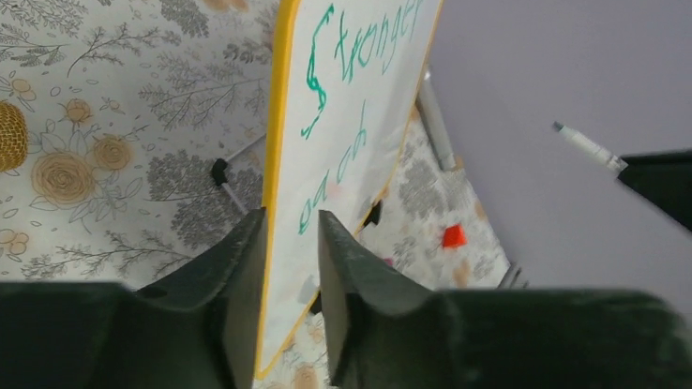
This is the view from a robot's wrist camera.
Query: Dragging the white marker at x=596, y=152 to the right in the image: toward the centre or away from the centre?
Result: Away from the centre
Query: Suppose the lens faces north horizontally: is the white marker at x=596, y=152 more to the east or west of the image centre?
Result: East
